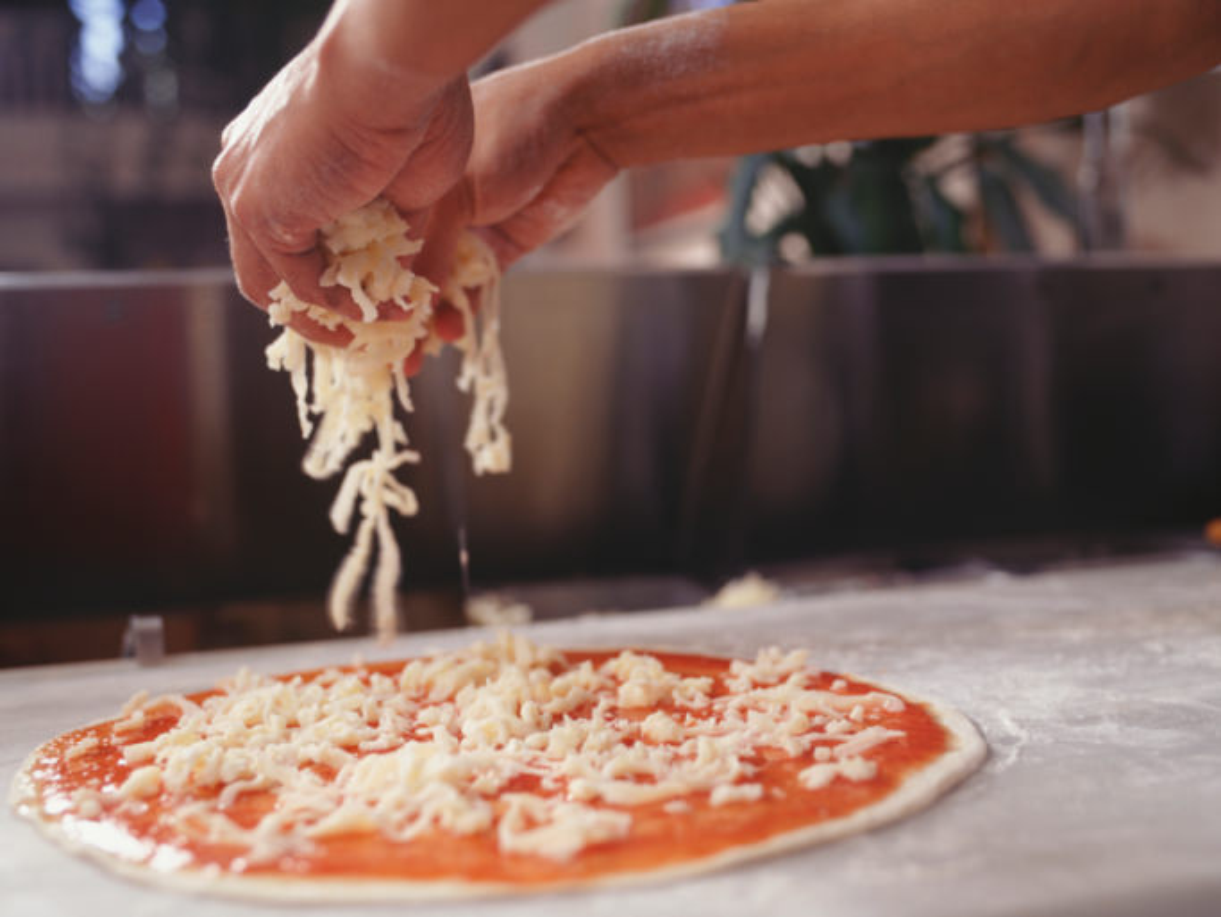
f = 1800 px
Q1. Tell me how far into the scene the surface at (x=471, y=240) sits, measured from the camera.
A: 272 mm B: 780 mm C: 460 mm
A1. B

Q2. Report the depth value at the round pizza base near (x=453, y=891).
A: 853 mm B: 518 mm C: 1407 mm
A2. B

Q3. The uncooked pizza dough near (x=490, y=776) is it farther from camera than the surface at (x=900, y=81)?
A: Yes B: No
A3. B

